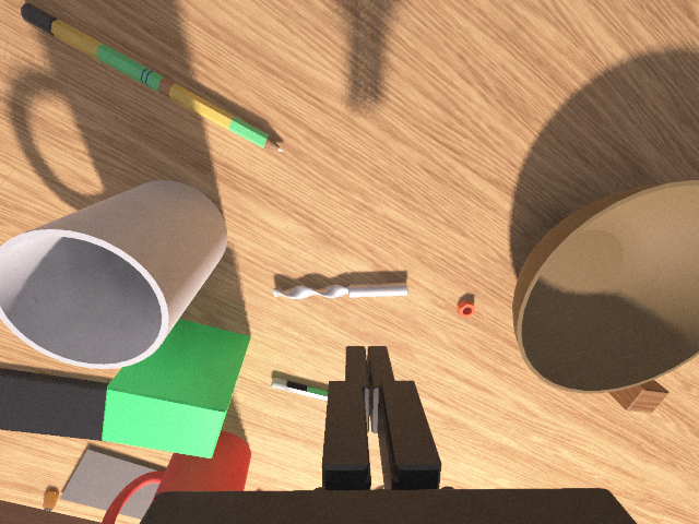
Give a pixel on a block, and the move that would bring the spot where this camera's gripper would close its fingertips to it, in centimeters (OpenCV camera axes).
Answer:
[177, 391], offset (-12.0, 3.1, 4.4)

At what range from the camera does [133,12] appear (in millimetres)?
177

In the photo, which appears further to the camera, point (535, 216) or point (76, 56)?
point (535, 216)

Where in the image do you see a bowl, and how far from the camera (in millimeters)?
(613,292), 276 millimeters

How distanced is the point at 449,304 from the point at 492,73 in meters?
0.172

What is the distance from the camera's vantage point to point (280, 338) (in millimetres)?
280

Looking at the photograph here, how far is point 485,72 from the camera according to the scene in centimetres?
20.2

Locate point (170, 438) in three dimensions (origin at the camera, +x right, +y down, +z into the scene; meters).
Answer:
(-0.120, 0.118, 0.214)

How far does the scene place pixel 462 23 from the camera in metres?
0.190

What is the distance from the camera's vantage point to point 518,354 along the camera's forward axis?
1.007 feet

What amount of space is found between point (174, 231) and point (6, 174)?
0.143 m

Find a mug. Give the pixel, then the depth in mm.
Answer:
(101, 288), 194 mm

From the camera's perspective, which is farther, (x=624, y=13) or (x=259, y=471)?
(x=259, y=471)

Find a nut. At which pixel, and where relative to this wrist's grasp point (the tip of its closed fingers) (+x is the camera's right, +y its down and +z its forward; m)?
(468, 311), offset (0.094, -0.010, 0.115)

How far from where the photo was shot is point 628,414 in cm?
35.7

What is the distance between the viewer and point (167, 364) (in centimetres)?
22.2

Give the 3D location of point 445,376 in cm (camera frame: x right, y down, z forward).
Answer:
(9.4, 11.2, 31.3)

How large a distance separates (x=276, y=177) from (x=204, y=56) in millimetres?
79

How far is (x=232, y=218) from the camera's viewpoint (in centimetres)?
23.1

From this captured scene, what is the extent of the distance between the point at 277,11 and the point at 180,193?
4.77 inches

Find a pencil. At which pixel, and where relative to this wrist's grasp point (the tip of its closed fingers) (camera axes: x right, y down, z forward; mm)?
(299, 389), offset (-55, 65, 134)

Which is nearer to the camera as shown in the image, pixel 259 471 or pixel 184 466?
pixel 184 466
